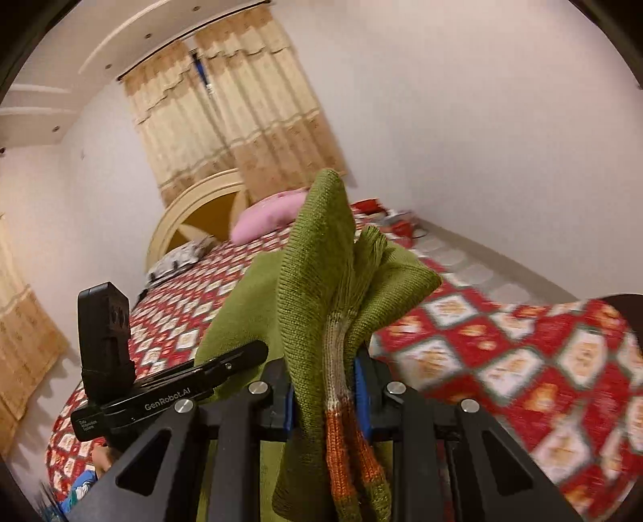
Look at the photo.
**Question:** Where along the depth axis is the point at (245, 87), counting from the camera? In feet, please.
**Answer:** 4.8

**Question:** Along the viewing direction, how far away is the point at (388, 141)? In feet, please.
**Answer:** 6.0

**Question:** Depth check: is the point at (504, 127) in front of the point at (242, 215) from the camera's point of view? (Y/N)
**Answer:** Y

**Question:** Can you estimate how far the point at (197, 163) is from the point at (218, 159)? In feet, please.
**Answer:** 0.6

**Question:** How far away from the viewer does the point at (197, 163) sit? In feet, please.
**Answer:** 5.5

